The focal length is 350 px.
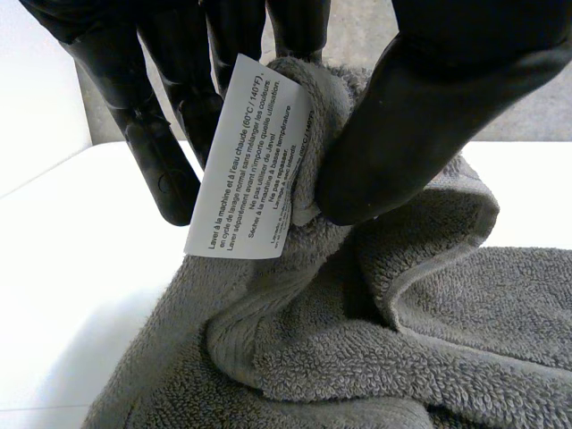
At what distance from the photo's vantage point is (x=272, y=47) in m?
0.590

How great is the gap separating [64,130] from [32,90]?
0.076m

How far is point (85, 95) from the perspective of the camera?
1.935 ft

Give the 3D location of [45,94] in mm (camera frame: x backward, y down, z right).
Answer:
(-502, -178, -349)

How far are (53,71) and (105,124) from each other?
0.382ft

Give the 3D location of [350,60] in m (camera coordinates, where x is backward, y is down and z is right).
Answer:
(-0.608, -0.274, 0.111)

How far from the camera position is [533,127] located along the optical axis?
0.689 meters

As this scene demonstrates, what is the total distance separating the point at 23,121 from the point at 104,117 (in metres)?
0.157

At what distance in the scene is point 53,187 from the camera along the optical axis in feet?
1.450

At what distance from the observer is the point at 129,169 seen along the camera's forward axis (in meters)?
0.500

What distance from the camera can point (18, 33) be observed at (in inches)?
17.96

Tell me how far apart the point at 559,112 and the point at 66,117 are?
2.920 feet

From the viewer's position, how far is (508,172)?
0.541 m

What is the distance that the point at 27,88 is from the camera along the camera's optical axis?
47.1cm

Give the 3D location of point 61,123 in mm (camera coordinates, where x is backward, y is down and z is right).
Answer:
(-537, -145, -348)

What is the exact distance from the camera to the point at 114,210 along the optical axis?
0.391 meters

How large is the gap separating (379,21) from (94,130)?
0.527m

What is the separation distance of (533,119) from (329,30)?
0.439 meters
